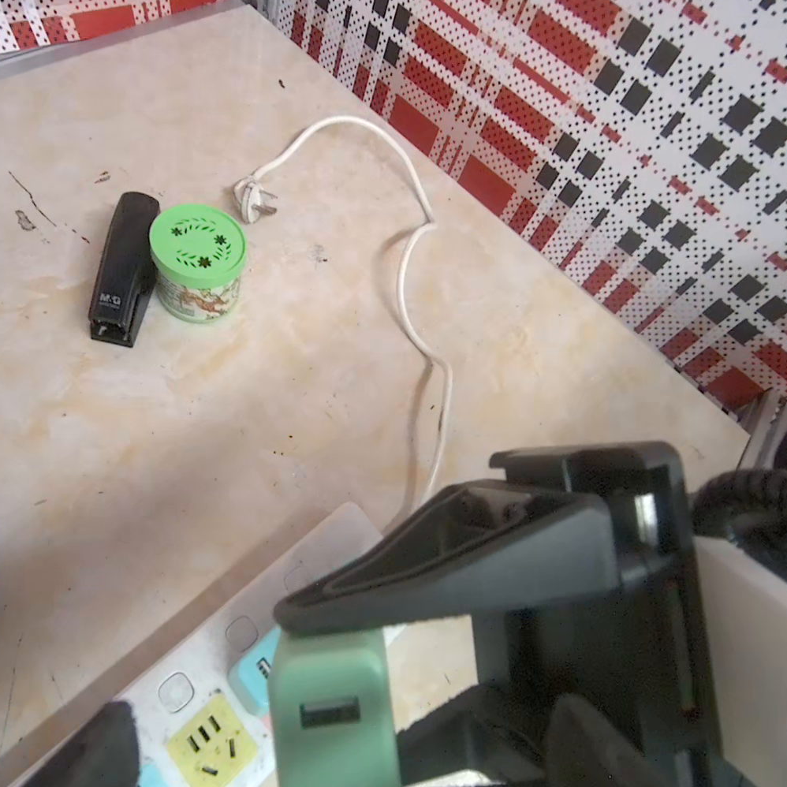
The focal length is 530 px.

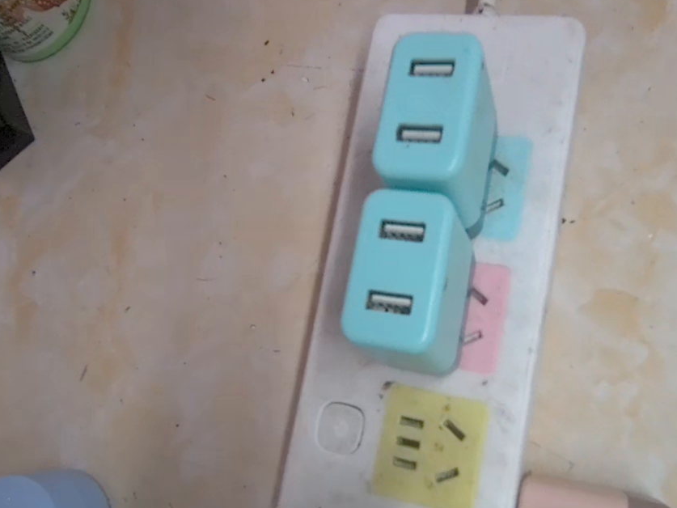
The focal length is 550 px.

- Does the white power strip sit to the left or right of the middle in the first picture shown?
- Left
